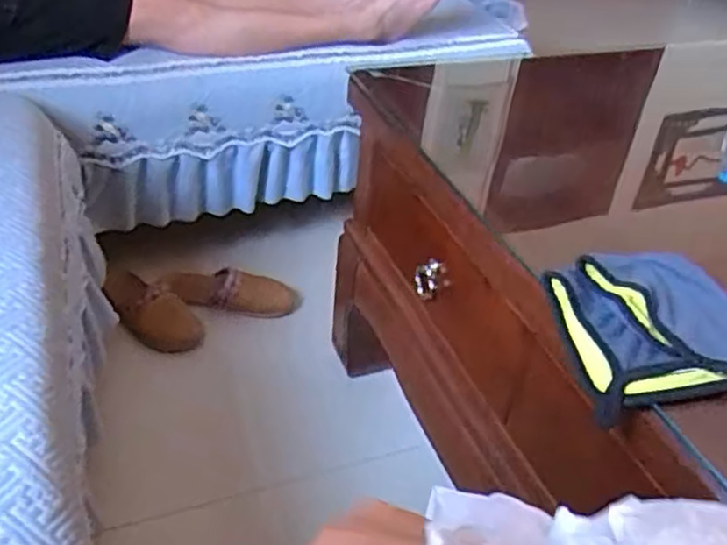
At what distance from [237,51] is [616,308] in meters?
0.896

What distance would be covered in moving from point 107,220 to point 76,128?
0.569ft

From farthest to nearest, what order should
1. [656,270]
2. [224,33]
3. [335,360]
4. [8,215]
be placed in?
[335,360] > [224,33] > [8,215] > [656,270]

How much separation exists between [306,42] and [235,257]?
0.454 meters

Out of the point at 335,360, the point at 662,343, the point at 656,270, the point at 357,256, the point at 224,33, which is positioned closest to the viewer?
the point at 662,343

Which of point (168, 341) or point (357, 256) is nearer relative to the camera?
point (357, 256)

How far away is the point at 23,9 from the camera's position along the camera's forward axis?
114.1 centimetres

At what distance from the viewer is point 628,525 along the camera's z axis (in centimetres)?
16.4

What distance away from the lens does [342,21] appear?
1319 mm

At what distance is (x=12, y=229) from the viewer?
0.812 m

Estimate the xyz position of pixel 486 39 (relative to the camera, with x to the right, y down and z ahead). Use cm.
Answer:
(24.3, -46.0, 137.3)

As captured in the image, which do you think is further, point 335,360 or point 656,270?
point 335,360

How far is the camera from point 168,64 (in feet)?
3.924

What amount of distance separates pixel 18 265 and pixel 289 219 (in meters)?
0.763

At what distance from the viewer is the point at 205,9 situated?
1228 millimetres

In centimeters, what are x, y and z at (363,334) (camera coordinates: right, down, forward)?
(0.0, 10.2, 114.6)

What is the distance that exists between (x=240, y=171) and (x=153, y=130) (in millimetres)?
207

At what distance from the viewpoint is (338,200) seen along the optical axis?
149.2 centimetres

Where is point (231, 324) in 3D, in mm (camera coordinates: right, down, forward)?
(-269, 106, 1419)

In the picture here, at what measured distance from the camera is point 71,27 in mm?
1155

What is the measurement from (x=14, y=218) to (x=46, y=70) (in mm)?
396

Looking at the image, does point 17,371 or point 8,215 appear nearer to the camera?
point 17,371

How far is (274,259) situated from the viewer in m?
1.451
